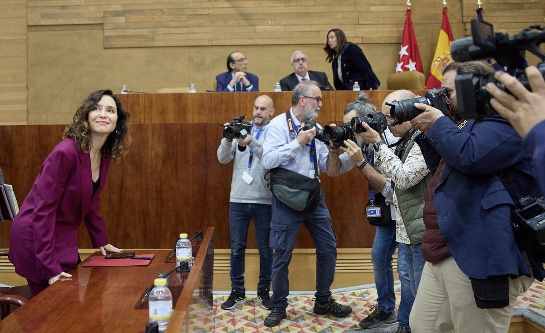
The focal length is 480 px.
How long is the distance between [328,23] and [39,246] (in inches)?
196

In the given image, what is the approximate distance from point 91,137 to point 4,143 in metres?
1.96

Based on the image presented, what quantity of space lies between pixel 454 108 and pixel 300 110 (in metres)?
1.49

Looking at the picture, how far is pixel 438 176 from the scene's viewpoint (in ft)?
5.49

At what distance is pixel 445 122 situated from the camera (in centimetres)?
151

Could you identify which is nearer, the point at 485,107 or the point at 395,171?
the point at 485,107

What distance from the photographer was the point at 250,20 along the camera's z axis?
6.13m

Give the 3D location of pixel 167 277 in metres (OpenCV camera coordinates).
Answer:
(-0.38, 0.40, 1.75)

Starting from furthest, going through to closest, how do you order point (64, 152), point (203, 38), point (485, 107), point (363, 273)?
point (203, 38) → point (363, 273) → point (64, 152) → point (485, 107)

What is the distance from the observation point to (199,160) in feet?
12.0

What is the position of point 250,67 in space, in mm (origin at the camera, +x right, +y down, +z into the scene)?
(-282, -1253, 6129)

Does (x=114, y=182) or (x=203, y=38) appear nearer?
(x=114, y=182)

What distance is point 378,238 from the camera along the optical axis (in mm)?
2854

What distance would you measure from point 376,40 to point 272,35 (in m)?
1.32

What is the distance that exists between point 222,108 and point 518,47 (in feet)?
10.8

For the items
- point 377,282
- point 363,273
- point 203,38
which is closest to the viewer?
point 377,282

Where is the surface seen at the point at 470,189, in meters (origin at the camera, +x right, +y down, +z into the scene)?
(0.61, 0.07, 1.49)

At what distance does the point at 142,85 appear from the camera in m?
6.12

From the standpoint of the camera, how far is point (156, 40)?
612 centimetres

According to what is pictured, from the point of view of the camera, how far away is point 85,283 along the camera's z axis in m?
1.84

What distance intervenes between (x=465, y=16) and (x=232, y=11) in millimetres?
2973

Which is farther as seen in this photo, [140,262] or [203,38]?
[203,38]

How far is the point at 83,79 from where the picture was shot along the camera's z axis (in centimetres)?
615
